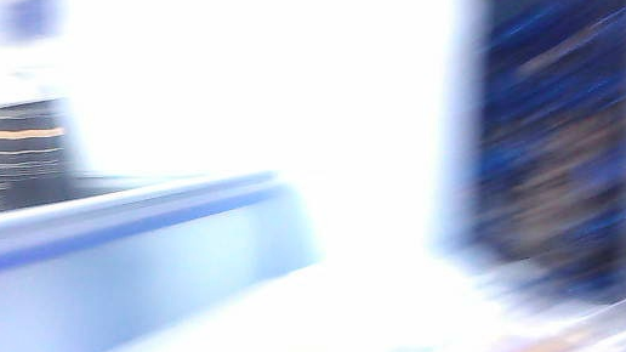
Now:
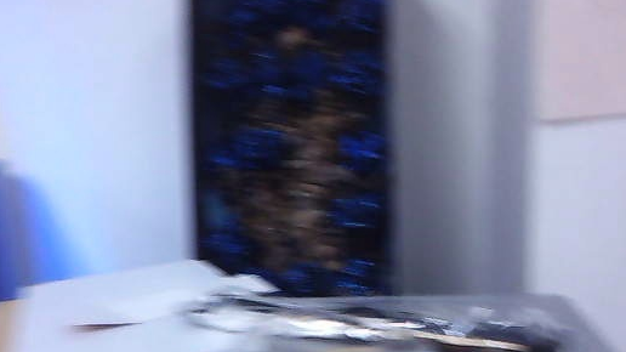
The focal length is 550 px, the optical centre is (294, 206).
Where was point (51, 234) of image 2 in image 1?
[301, 229]
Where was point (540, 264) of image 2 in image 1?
out of view
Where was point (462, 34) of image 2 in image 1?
out of view
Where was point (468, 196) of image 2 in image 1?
out of view
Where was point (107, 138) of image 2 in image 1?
[351, 153]
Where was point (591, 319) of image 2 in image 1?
out of view
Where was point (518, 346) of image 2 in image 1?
out of view
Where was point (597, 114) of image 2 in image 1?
out of view
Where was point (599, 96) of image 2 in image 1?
out of view
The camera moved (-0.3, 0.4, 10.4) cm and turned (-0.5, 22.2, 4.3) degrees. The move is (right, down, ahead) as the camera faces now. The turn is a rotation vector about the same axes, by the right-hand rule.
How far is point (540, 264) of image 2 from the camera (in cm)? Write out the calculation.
Same point in image 1: out of view, so can't triangulate
Depth ≈ 48.3 cm
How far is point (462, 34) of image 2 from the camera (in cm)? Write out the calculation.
Same point in image 1: out of view, so can't triangulate
Depth ≈ 63.4 cm
